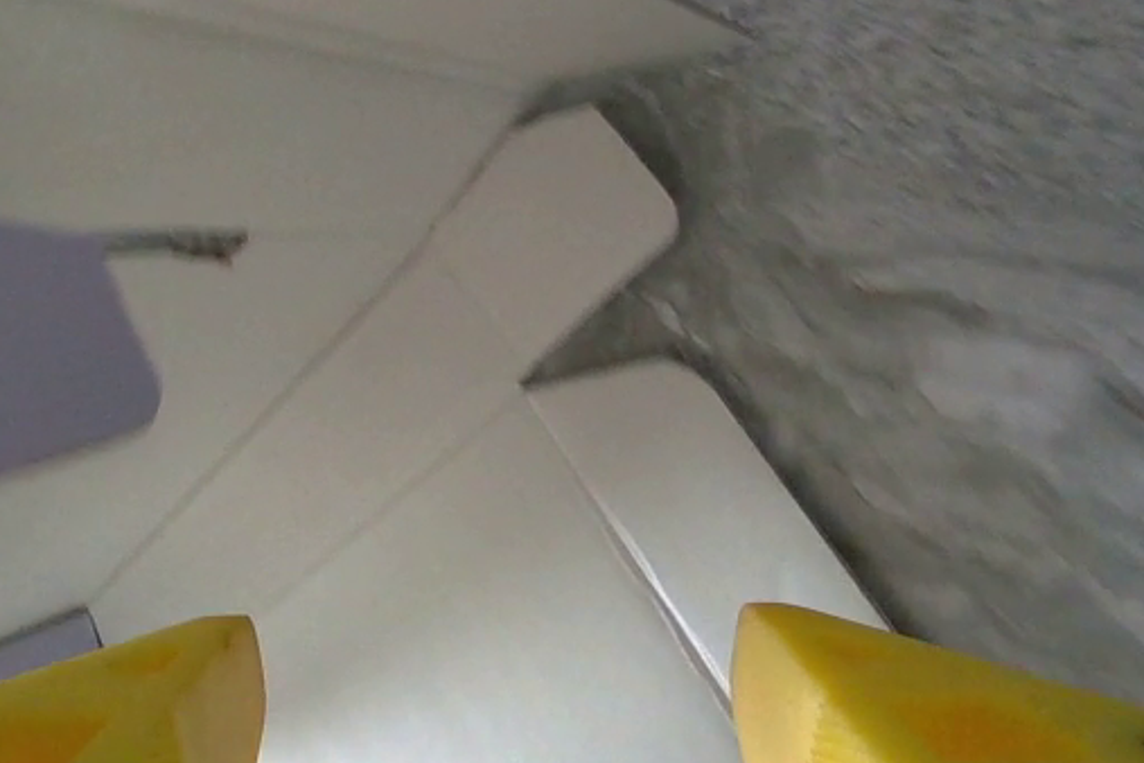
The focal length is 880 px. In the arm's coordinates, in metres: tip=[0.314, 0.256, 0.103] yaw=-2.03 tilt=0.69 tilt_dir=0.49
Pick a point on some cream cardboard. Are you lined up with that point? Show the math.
Cream cardboard: pixel (443, 635)
Going straight down, the gripper lands at: (750, 483)
Gap right in the image ≈ -0.073 m
Gap up in the image ≈ -0.045 m
Image right, in the arm's axes = (cos(yaw), sin(yaw)) = (cos(-2.03), sin(-2.03)) = (-0.443, -0.896)
Image up, in the arm's axes = (-sin(yaw), cos(yaw)) = (0.896, -0.443)
Move = gap right · image right + gap up · image up = -0.073 · (-0.443, -0.896) + (-0.045) · (0.896, -0.443) = (-0.008, 0.085) m
Goal = tip + move = (0.314, 0.256) + (-0.008, 0.085) = (0.306, 0.341) m
Length of the move = √((-0.008)² + 0.085²) = 0.085 m
Lined up (within 0.02 m)? 0.085 ≥ 0.02, so no
